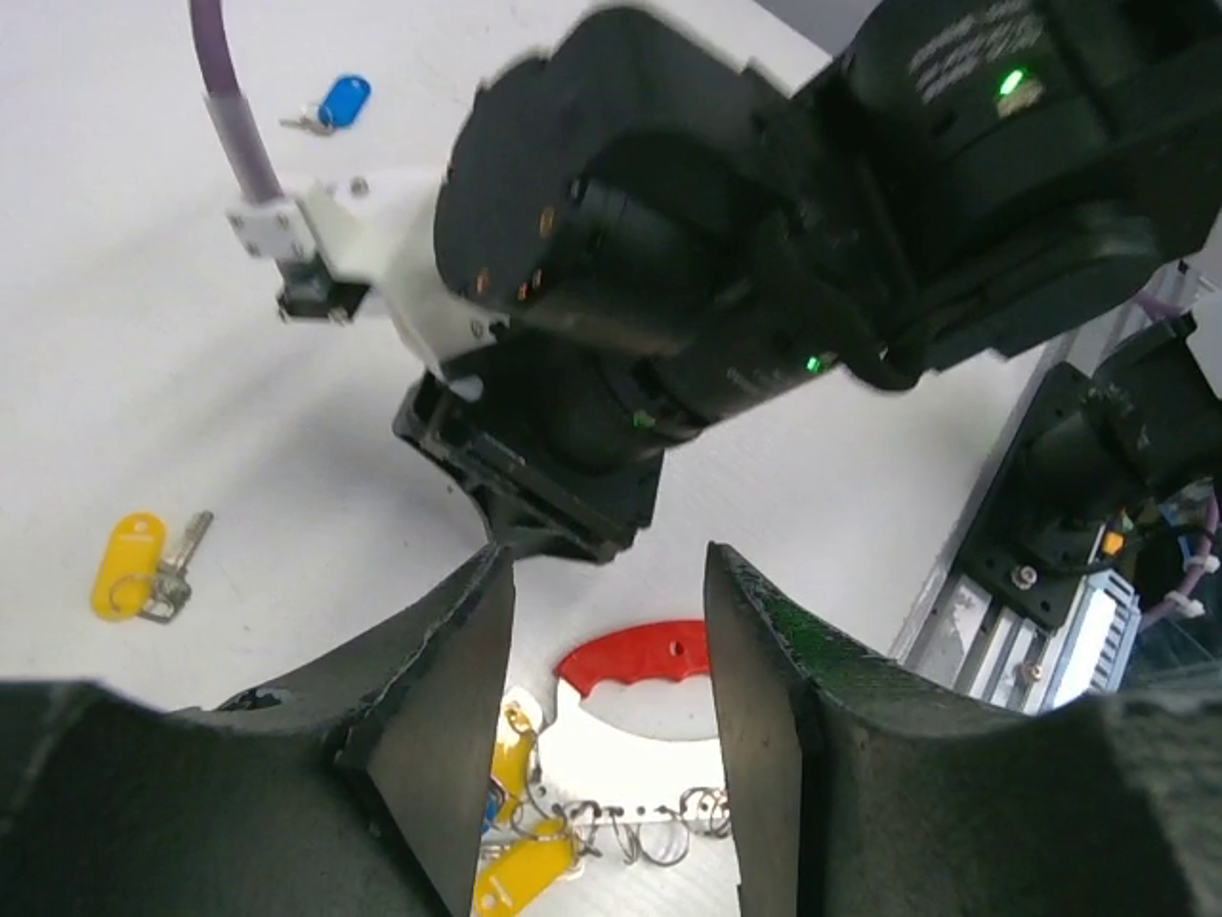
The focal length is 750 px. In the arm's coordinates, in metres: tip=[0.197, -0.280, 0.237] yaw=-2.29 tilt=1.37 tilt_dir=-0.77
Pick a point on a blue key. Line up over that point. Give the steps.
Blue key: pixel (350, 90)
Going straight down, the gripper lands at: (492, 726)
Error right in the picture ≈ -0.125 m
Error up in the picture ≈ 0.370 m
Picture right, in the arm's axes = (cos(yaw), sin(yaw)) = (cos(-2.29), sin(-2.29)) = (-0.659, -0.752)
Picture up, in the arm's axes = (-sin(yaw), cos(yaw)) = (0.752, -0.659)
Move = error right × picture right + error up × picture up = -0.125 × (-0.659, -0.752) + 0.370 × (0.752, -0.659) = (0.361, -0.150) m
New position = tip + move = (0.197, -0.280) + (0.361, -0.150) = (0.558, -0.430) m
Length of the move = √(0.361² + (-0.150)²) = 0.391 m
Lined up before moving (within 0.02 m)? 0.391 ≥ 0.02, so no
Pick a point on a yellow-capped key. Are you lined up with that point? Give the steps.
Yellow-capped key: pixel (138, 539)
Going straight down, the gripper lands at: (492, 726)
Error right in the picture ≈ -0.165 m
Error up in the picture ≈ 0.070 m
Picture right, in the arm's axes = (cos(yaw), sin(yaw)) = (cos(-2.29), sin(-2.29)) = (-0.659, -0.752)
Picture up, in the arm's axes = (-sin(yaw), cos(yaw)) = (0.752, -0.659)
Move = error right × picture right + error up × picture up = -0.165 × (-0.659, -0.752) + 0.070 × (0.752, -0.659) = (0.161, 0.078) m
New position = tip + move = (0.197, -0.280) + (0.161, 0.078) = (0.358, -0.202) m
Length of the move = √(0.161² + 0.078²) = 0.179 m
Lined up (within 0.02 m)? 0.179 ≥ 0.02, so no
